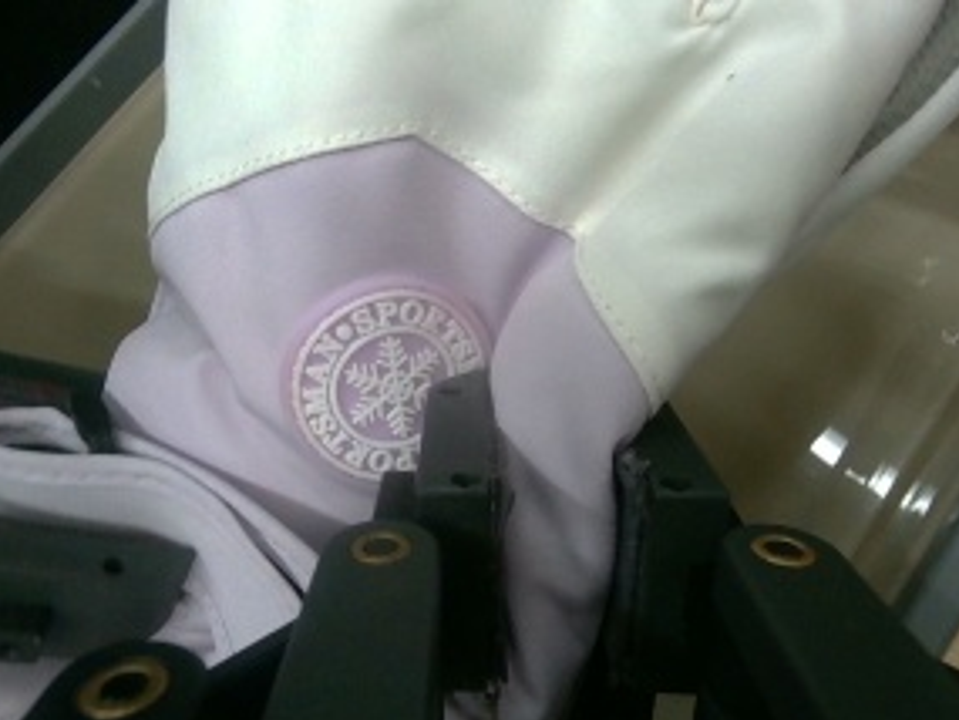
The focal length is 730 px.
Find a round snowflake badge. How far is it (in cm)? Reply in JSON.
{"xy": [395, 341], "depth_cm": 8.9}
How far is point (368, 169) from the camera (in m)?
0.083
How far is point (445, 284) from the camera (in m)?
0.088
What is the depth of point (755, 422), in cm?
17.4
